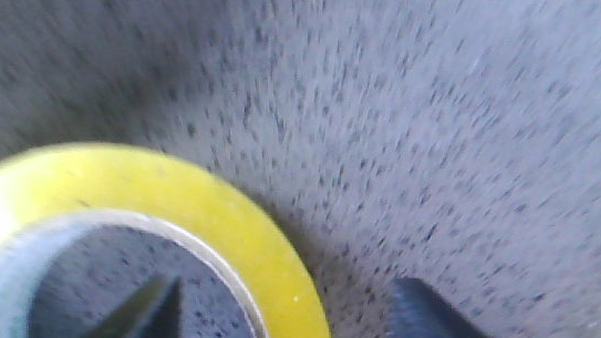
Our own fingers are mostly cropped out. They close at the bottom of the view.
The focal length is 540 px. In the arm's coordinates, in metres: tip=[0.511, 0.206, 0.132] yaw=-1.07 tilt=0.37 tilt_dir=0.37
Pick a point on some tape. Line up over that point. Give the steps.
Tape: at (42, 185)
Spot straight below the gripper: (296, 316)
Offset right in the picture ≈ -0.058 m
Offset up in the picture ≈ 0.033 m
Picture right, in the arm's axes = (cos(yaw), sin(yaw)) = (cos(-1.07), sin(-1.07)) = (0.480, -0.877)
Picture up, in the arm's axes = (-sin(yaw), cos(yaw)) = (0.877, 0.480)
Move = offset right × picture right + offset up × picture up = -0.058 × (0.480, -0.877) + 0.033 × (0.877, 0.480) = (0.001, 0.067) m
New position = tip + move = (0.511, 0.206) + (0.001, 0.067) = (0.512, 0.273) m
Length of the move = √(0.001² + 0.067²) = 0.067 m
Lined up before moving (within 0.02 m)? 0.067 ≥ 0.02, so no
